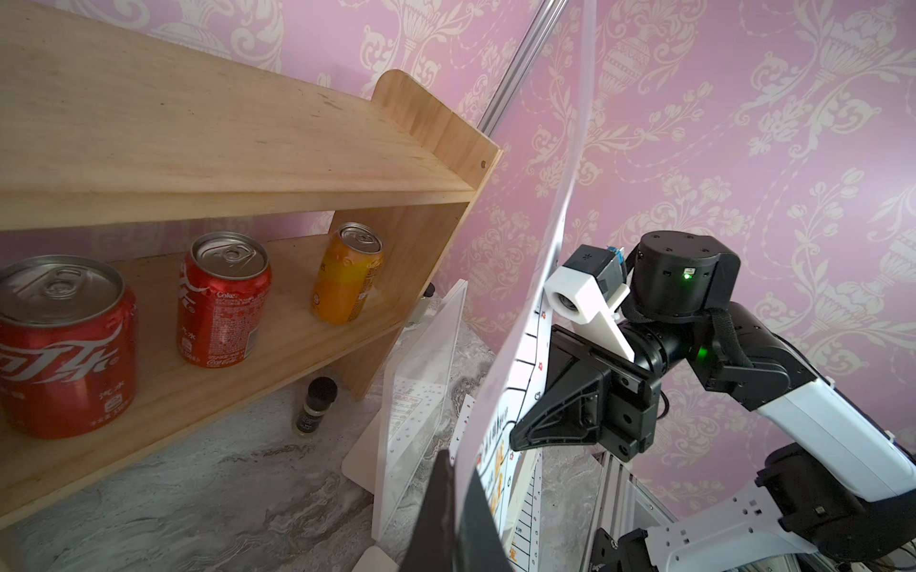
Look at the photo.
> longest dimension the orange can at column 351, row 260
Roughly 12.0cm
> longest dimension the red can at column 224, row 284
Roughly 11.9cm
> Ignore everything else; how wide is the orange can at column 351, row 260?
Roughly 6.0cm
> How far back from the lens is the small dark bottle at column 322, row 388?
Roughly 47.1cm
